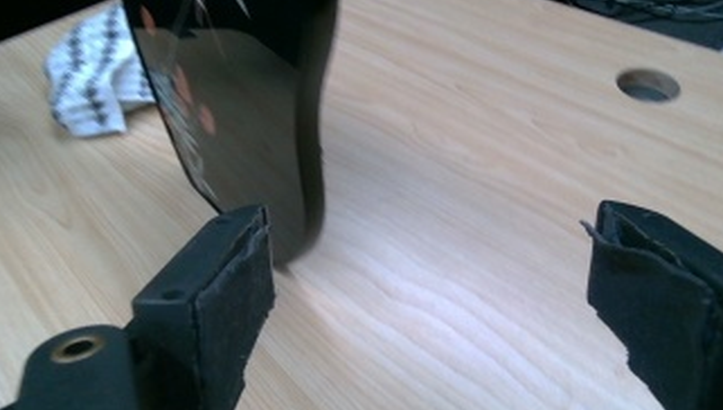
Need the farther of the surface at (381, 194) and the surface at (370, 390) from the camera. the surface at (381, 194)
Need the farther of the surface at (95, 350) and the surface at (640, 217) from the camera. the surface at (640, 217)
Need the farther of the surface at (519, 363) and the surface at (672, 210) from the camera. the surface at (672, 210)
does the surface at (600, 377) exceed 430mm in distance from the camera nope
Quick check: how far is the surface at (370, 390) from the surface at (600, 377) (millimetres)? about 114mm
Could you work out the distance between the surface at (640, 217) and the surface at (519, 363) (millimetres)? about 180mm
